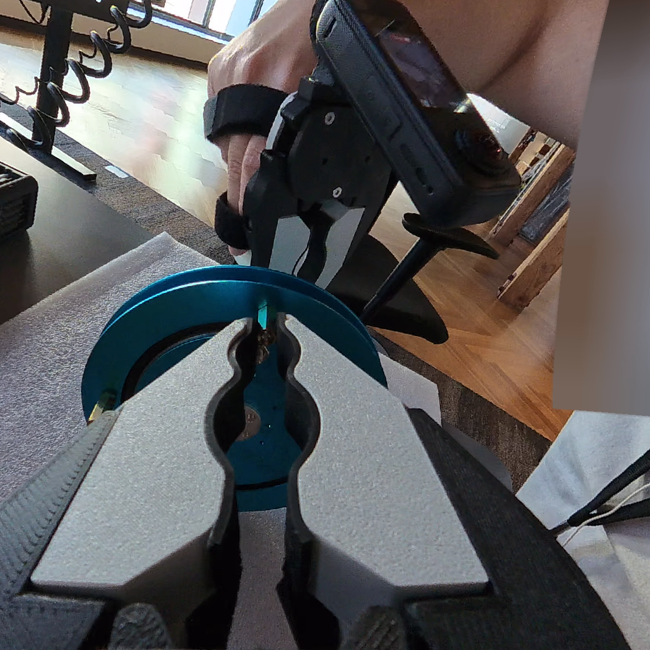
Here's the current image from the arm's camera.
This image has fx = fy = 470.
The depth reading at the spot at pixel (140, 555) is 63 millimeters.
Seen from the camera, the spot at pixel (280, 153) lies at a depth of 235 millimeters.
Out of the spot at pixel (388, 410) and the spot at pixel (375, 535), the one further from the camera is the spot at pixel (388, 410).
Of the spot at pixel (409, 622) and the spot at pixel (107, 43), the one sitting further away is the spot at pixel (107, 43).
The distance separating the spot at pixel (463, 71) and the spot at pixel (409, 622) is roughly 362 millimeters.
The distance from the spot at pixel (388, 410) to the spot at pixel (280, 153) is 174 millimeters.
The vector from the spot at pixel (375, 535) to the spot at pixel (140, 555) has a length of 35 millimeters.
